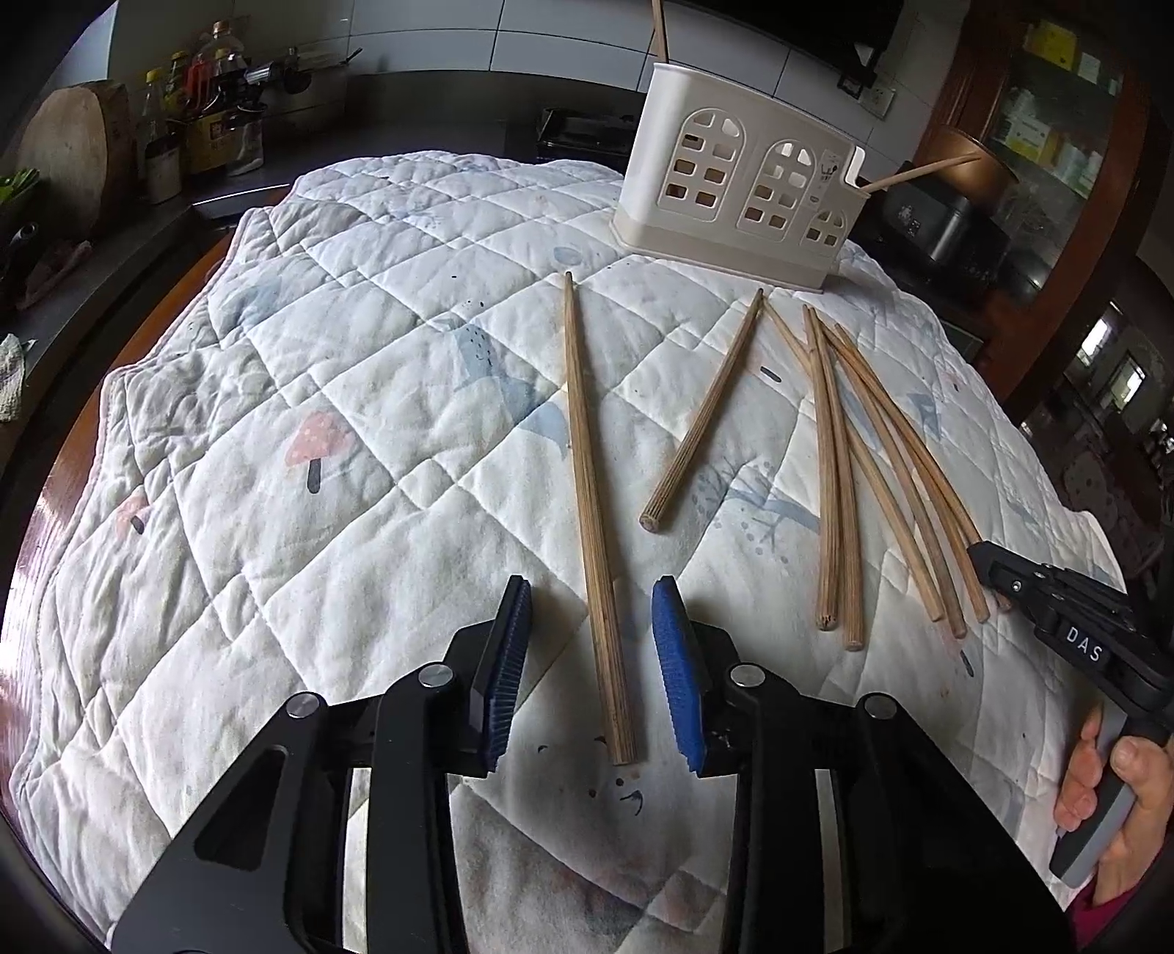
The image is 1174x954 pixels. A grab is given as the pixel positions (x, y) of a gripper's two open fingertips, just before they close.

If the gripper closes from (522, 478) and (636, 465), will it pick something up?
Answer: Yes

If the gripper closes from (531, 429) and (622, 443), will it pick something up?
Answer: Yes

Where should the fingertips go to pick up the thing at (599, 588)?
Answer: [[539, 420], [612, 425]]

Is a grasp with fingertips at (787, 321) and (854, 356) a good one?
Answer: No

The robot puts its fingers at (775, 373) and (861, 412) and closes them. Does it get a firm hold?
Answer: Yes

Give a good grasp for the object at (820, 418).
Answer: [[790, 404], [856, 434]]

